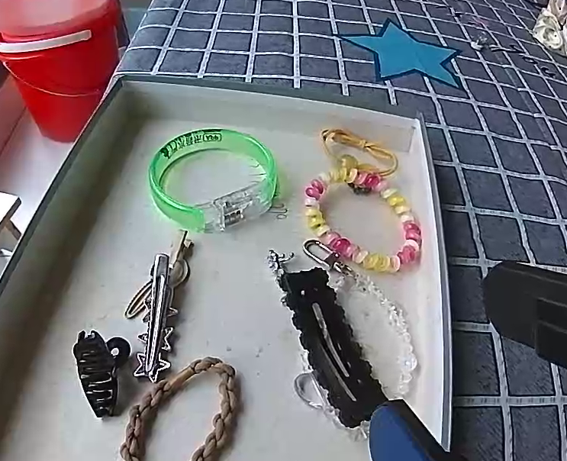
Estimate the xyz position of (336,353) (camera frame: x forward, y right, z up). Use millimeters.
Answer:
(214, 26, -56)

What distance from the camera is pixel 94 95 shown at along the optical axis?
1.06 meters

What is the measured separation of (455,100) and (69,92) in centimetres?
93.4

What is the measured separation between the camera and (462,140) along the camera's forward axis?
1.136 ft

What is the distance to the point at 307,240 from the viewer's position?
26.4cm

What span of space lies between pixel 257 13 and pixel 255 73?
128mm

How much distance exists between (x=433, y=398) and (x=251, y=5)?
432 mm

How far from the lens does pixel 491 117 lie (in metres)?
0.37

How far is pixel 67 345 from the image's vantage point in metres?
0.21

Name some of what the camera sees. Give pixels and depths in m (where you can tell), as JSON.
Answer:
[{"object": "braided brown hair tie", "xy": [180, 425]}, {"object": "red bucket", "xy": [58, 82], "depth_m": 0.975}, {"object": "shallow grey tray", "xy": [436, 295], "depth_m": 0.221}, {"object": "black snap clip", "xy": [333, 341], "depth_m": 0.217}, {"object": "green bangle", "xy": [214, 185]}]

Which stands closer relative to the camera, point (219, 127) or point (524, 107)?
point (219, 127)

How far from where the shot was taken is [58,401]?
0.19 metres

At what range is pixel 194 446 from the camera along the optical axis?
0.19m

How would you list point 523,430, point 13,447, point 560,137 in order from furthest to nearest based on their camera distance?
point 560,137, point 523,430, point 13,447

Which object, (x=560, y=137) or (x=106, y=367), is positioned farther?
(x=560, y=137)

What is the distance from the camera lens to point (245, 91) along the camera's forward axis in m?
0.31

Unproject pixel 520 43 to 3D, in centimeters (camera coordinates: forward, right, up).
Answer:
(49.1, 29.9, 22.4)

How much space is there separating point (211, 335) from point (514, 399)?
165 millimetres
